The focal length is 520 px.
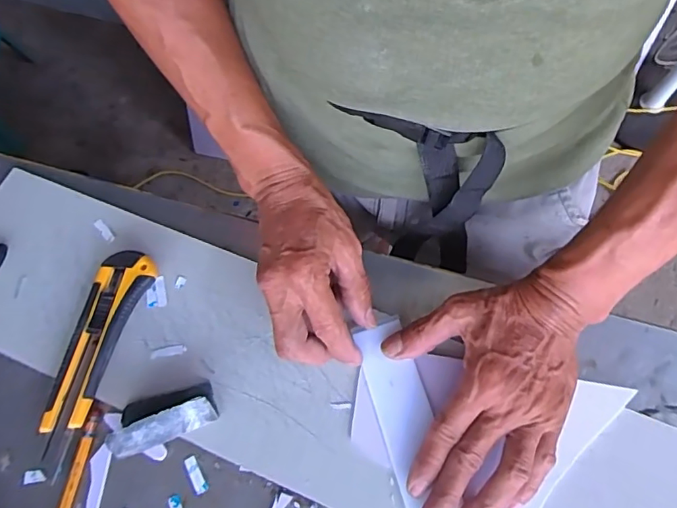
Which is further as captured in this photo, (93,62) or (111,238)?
(93,62)

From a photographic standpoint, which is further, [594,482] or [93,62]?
[93,62]

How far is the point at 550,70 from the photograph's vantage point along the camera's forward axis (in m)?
0.260

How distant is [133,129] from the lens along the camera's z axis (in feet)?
4.550

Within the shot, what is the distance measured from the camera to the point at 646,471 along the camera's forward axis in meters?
0.371

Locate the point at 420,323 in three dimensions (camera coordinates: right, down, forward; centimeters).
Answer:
(6.1, 5.0, 38.5)

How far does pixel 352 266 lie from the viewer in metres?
0.383

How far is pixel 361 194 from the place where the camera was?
0.457 meters

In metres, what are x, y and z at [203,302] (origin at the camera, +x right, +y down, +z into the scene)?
(-0.107, 0.038, 0.423)

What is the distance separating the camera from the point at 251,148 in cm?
37.5

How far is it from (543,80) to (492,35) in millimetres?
43

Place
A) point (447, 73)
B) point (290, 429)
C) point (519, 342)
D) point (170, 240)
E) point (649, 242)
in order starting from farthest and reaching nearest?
1. point (170, 240)
2. point (290, 429)
3. point (519, 342)
4. point (649, 242)
5. point (447, 73)

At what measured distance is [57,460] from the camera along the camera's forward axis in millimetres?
376

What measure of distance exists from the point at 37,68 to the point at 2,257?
47.63 inches

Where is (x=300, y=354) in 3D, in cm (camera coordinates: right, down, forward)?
(-2.6, 6.9, 36.7)

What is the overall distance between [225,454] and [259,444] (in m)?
0.025

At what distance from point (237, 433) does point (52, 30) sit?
1499 mm

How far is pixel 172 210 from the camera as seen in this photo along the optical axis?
45.8cm

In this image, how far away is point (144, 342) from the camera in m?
0.415

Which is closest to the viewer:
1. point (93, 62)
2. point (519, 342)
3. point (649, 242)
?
point (649, 242)

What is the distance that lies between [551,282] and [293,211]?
187 mm

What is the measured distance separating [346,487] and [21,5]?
159.1 centimetres

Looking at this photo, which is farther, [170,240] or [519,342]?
[170,240]
